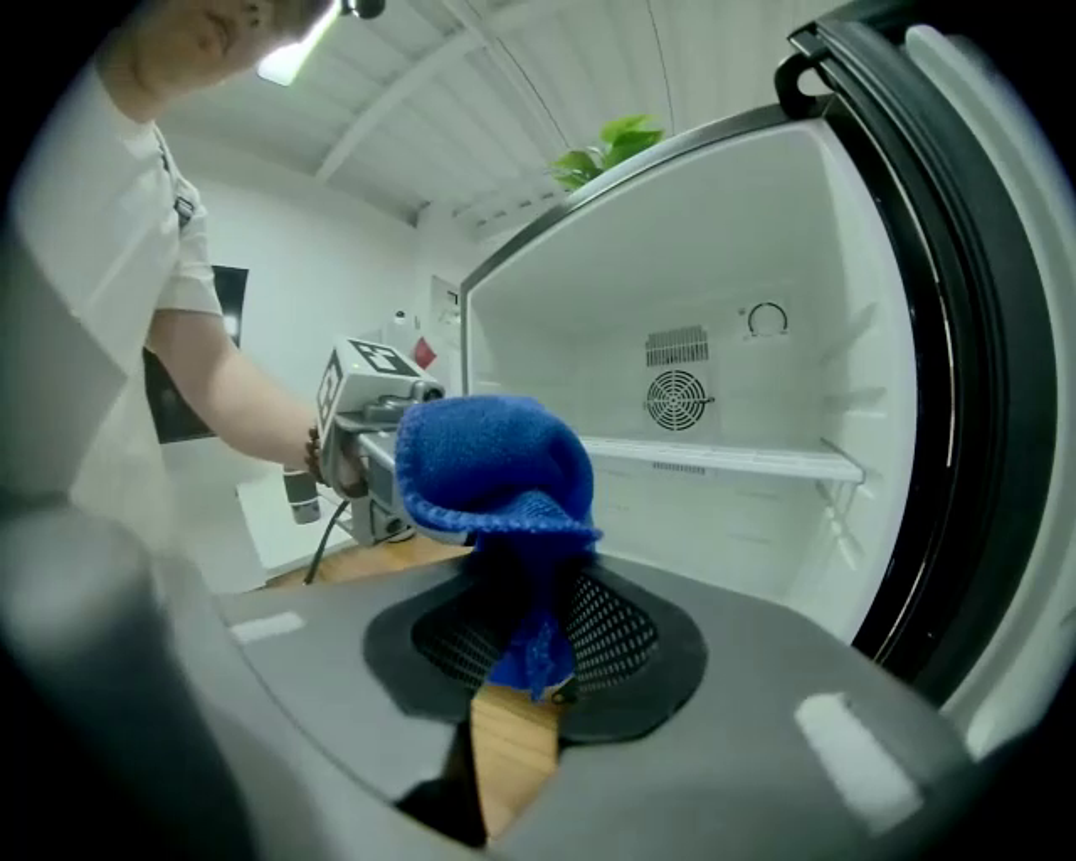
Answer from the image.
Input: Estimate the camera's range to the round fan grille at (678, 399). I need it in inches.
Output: Approximately 12.3in
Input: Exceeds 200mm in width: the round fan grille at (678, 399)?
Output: No
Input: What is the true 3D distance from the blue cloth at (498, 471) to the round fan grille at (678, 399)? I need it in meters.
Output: Approximately 0.302m
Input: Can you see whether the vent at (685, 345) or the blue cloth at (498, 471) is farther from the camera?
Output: The vent
